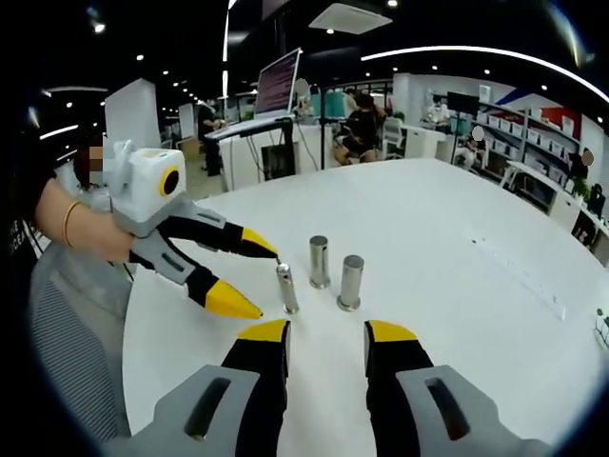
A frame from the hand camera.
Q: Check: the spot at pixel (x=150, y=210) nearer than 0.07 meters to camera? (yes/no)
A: No.
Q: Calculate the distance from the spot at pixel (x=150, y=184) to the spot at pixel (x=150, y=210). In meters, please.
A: ~0.023 meters.
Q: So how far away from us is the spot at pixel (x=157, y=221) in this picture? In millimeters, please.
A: ~140 millimeters.
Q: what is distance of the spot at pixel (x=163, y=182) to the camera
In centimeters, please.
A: ~12.6 centimeters.
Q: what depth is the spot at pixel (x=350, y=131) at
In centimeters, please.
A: ~212.6 centimeters.
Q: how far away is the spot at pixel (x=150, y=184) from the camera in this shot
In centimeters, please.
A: ~11.3 centimeters.
